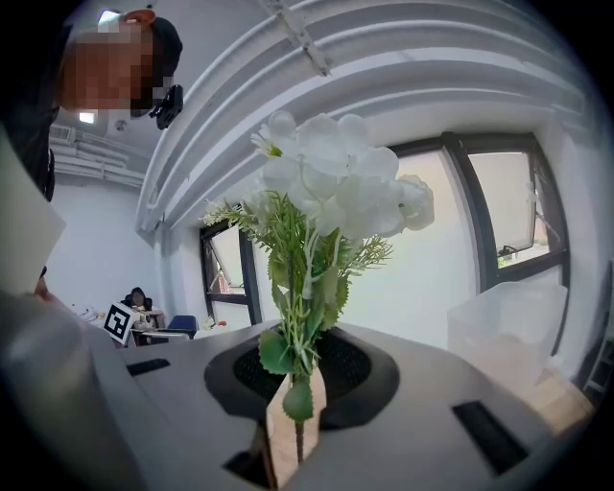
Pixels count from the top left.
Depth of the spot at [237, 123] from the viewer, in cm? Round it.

Roughly 61 cm from the viewpoint.

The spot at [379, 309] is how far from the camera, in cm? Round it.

The spot at [379, 309] sits about 76 cm away.

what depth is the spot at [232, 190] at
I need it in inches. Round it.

Estimated at 38 in.

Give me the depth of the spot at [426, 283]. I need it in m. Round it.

0.65 m.

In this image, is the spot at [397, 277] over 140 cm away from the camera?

No.

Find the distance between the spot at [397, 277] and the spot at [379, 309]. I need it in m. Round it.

Estimated: 0.22 m.

